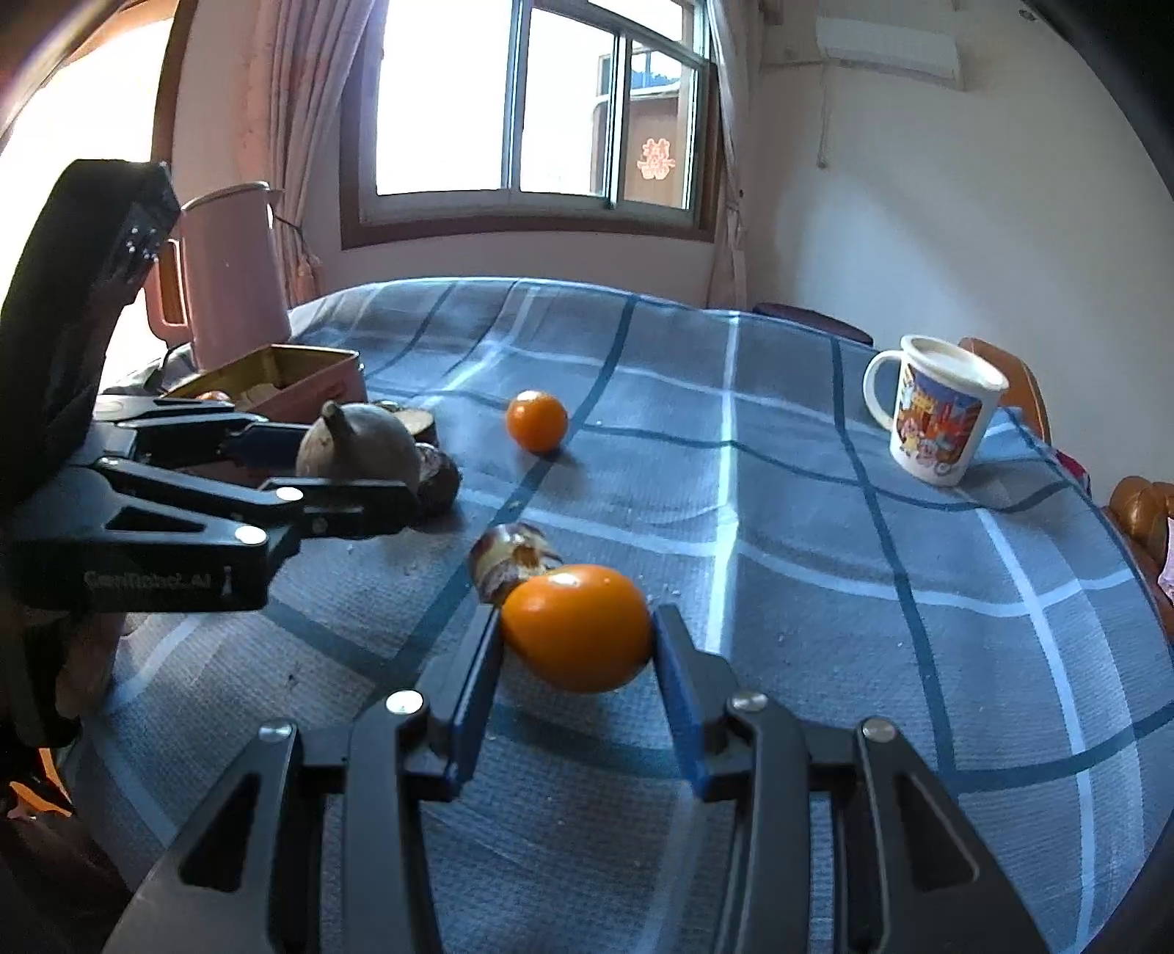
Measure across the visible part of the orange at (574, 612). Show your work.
Real size ≈ 3.2 cm
Edge pixels: (569, 566), (585, 692)
Size in pixels = √((585 − 569)² + (692 − 566)²) = 127 px
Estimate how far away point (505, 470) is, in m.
0.25
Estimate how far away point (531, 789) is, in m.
0.11
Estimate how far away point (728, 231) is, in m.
1.97
